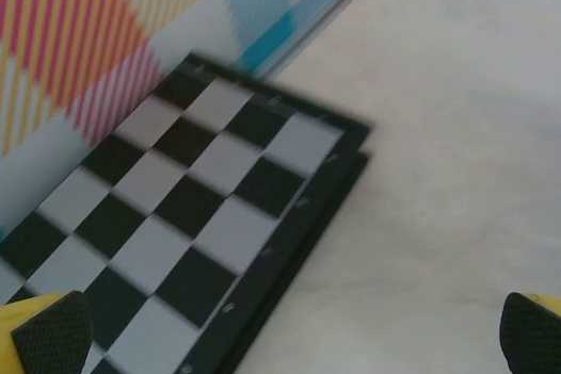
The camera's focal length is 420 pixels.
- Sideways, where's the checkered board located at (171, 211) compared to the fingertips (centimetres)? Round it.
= 8 to the left
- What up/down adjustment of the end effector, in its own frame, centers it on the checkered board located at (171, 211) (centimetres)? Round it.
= 8 down
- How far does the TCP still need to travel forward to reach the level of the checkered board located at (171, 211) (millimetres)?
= 172
